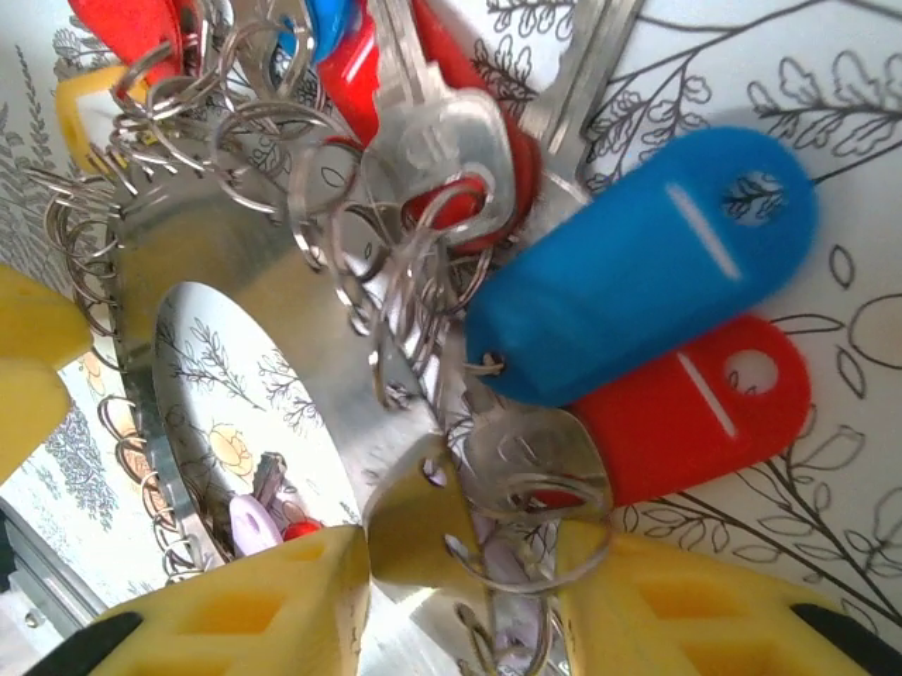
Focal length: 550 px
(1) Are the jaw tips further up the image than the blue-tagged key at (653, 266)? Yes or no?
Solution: No
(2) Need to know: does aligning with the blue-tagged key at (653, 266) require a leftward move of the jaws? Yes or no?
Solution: No
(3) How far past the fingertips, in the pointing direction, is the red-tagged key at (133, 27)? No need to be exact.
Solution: 0.06 m
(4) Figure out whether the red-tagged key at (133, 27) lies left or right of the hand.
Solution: Left
